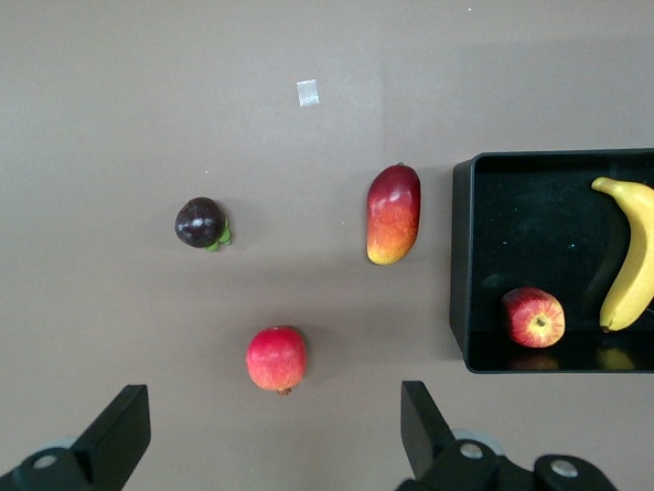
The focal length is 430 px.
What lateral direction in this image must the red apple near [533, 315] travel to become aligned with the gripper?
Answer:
Left.
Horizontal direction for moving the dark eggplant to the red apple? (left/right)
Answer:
Right.
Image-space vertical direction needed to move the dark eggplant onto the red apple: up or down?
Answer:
Down.
